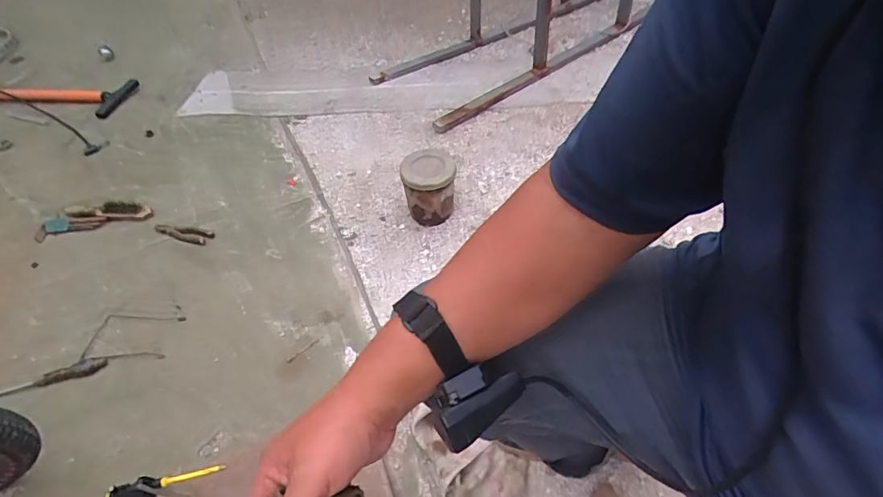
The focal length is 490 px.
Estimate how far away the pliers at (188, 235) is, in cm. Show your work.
Opposite edges: (154, 226), (214, 237)
Real span across the line of sight ≈ 14.9 cm
Span in pixels = √((214 - 154)² + (237 - 226)²) = 61 px
Distance = focal length · real span / span in pixels = 490 · 14.9 / 61 = 119.7 cm
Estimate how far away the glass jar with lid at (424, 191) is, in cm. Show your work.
Opposite edges: (427, 148), (427, 226)
Real span across the line of sight ≈ 18.4 cm
Span in pixels = 226 - 148 = 78 px
Distance = focal length · real span / span in pixels = 490 · 18.4 / 78 = 115.6 cm
